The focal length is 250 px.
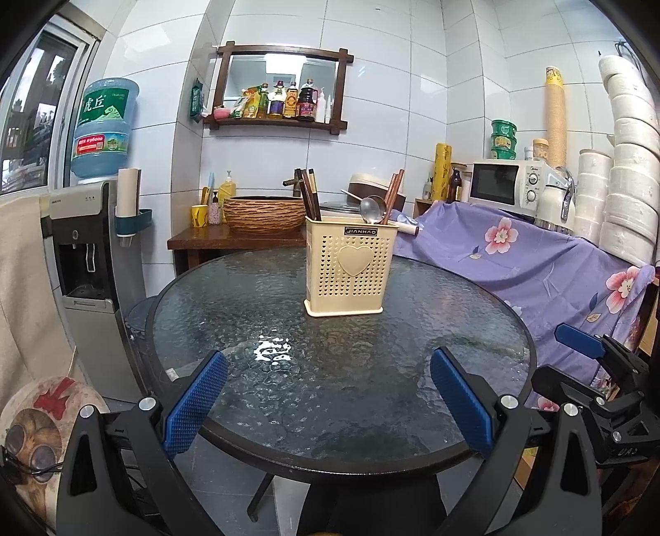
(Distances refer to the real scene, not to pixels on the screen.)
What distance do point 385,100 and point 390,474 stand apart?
1.660 metres

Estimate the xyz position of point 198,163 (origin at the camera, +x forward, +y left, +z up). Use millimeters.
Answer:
(1122, 703, 613)

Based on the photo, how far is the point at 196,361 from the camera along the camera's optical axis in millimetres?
276

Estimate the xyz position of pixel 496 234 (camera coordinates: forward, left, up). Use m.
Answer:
(0.854, -0.673, 0.175)

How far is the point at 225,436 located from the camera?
18.1cm

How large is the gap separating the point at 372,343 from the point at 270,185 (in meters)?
1.177

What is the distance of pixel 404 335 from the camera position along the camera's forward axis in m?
0.386

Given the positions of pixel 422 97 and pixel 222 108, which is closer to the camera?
pixel 222 108

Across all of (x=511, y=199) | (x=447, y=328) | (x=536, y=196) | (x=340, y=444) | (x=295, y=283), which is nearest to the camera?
(x=340, y=444)

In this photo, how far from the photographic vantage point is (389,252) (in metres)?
0.408

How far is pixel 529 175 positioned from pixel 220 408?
1.208m

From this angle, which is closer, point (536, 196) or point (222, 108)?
point (536, 196)

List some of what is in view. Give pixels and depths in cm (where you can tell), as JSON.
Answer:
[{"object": "round glass table", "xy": [289, 392]}, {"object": "cream holder", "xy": [345, 267], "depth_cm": 39.7}, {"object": "ladle", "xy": [371, 208], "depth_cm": 41.7}]

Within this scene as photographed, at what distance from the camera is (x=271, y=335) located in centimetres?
35.7

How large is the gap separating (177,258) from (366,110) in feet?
4.220

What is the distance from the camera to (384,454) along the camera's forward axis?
18.5 centimetres

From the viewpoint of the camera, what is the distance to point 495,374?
0.287 meters

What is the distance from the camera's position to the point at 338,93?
3.752 feet
